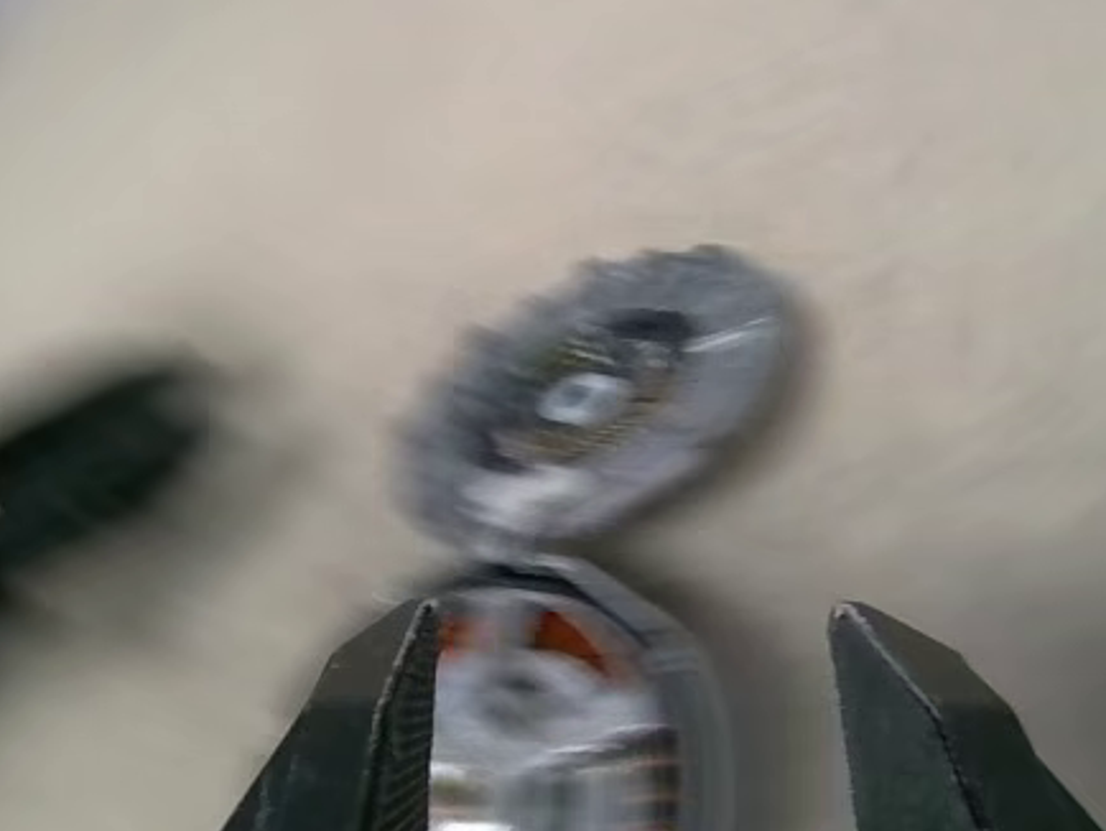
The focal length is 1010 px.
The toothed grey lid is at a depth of 0.191 meters.
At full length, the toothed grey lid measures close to 0.084 meters.
